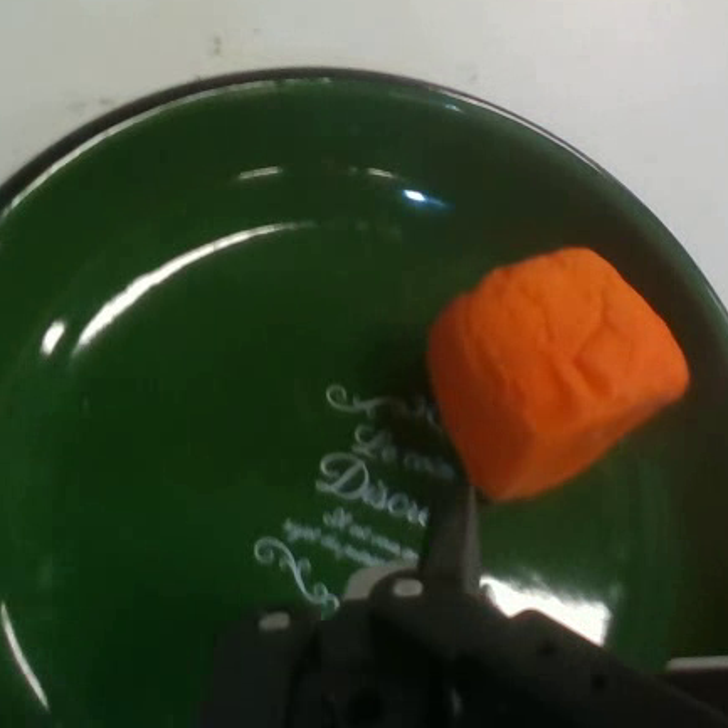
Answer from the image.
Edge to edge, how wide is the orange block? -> about 2.5 inches
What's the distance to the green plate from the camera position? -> about 10.2 inches
